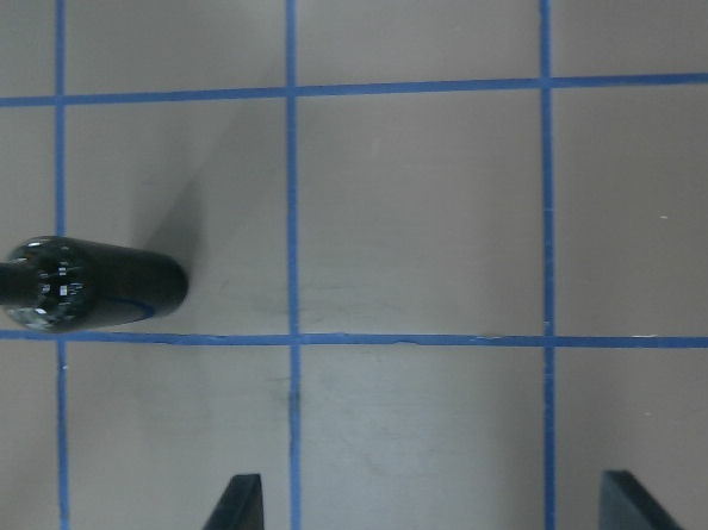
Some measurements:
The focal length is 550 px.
- Calculate the gripper-frame translation, excluding approach, that aligns the gripper with the bottle. Use a full sentence.
- To aim the arm at the bottle, jog it 23.4 cm left and 3.6 cm up.
- Is the bottle beyond where the jaws end up after a 30 cm advance along their pointing direction?
- no
